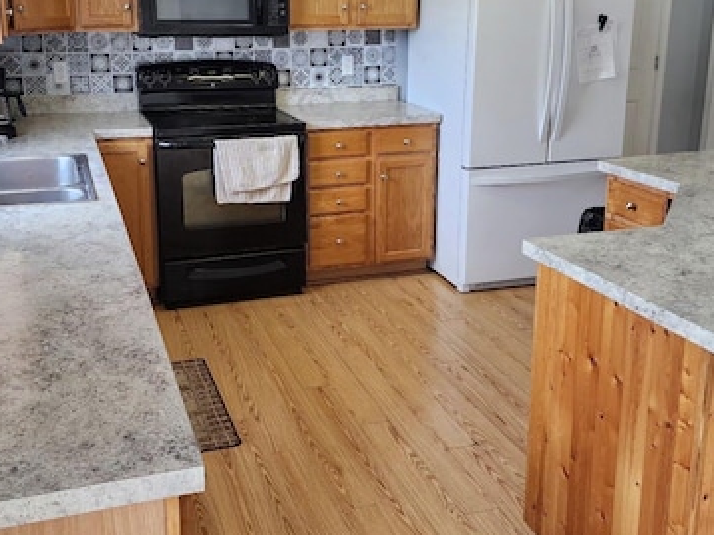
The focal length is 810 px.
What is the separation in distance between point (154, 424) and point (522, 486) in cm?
162

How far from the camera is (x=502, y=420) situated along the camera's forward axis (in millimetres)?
2931

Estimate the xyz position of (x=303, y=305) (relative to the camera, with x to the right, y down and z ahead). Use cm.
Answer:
(-26, 18, 394)

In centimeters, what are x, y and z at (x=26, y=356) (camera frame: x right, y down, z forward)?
(-58, 16, 143)

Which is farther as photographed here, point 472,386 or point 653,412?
point 472,386

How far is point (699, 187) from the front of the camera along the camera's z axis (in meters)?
2.44

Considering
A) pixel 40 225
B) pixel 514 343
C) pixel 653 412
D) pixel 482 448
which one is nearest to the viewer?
pixel 653 412

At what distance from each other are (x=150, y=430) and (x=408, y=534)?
4.34 feet

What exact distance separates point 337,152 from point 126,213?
1.05 meters

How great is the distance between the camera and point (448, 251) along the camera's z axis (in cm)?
416

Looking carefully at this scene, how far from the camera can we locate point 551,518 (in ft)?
6.92

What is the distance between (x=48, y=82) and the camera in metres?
3.93

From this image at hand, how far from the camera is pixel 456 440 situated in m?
2.81

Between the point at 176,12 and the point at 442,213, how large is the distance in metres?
1.65

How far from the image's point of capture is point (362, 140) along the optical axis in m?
3.98

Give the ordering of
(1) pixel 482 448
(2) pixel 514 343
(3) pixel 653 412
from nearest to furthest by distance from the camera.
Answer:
1. (3) pixel 653 412
2. (1) pixel 482 448
3. (2) pixel 514 343

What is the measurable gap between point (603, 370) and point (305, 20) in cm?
270

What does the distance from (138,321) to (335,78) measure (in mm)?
3069

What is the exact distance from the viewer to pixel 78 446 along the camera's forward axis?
115cm

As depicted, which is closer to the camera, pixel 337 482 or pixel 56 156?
pixel 337 482

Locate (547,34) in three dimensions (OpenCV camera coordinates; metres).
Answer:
(0.88, -1.08, 3.70)

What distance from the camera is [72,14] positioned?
359 cm

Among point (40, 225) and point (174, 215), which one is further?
point (174, 215)
